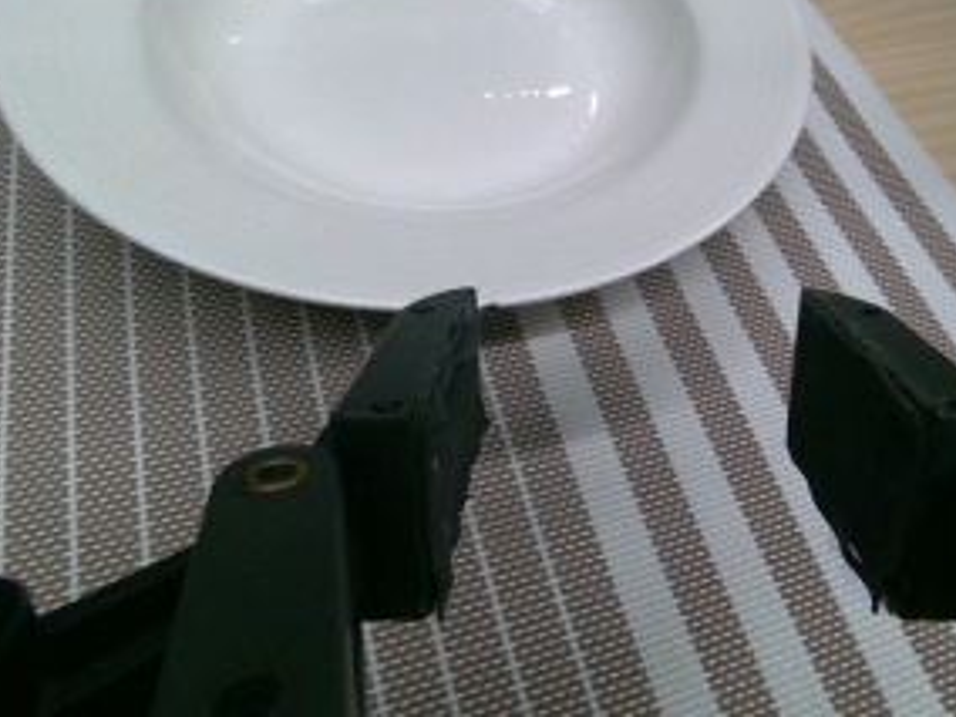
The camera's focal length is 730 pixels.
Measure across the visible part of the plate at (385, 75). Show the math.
Physical size ≈ 18.6 cm
Edge pixels: (1, 109), (806, 109)
Apparent size = 806 - 1 = 805 px
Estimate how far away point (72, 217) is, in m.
0.184
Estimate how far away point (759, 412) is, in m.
0.180
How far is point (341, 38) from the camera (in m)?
0.224
